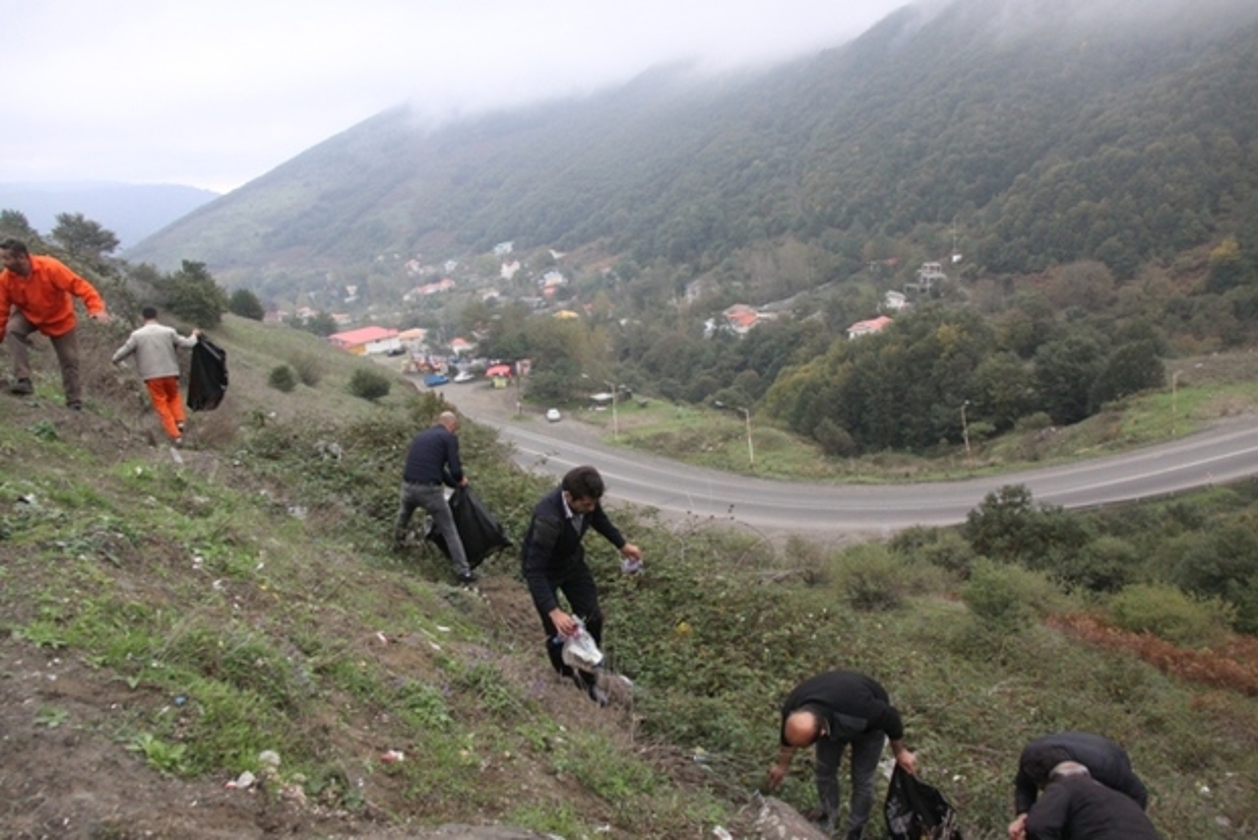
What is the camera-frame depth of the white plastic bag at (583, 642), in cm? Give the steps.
Edges: (577, 616), (577, 669)
Actual size across the line of sight: about 29.2 cm
Size in the image = 669 - 616 = 53 px
Focal length: about 790 px
Depth = focal length * actual size / size in the image = 790 * 29.2 / 53 = 435.2 cm
